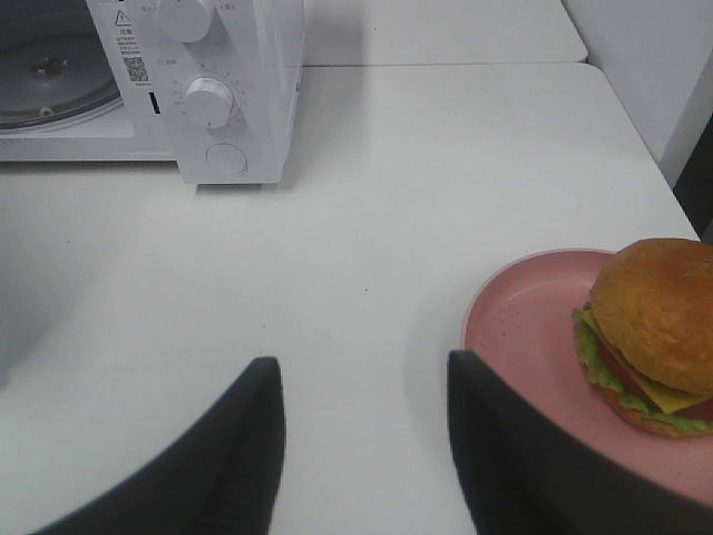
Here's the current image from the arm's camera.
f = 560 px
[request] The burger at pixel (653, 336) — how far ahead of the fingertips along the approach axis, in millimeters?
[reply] 174 mm along the approach axis.
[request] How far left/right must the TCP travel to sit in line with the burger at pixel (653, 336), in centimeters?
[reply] Something like 17.1 cm to the right.
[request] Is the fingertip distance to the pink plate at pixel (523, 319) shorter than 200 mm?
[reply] no
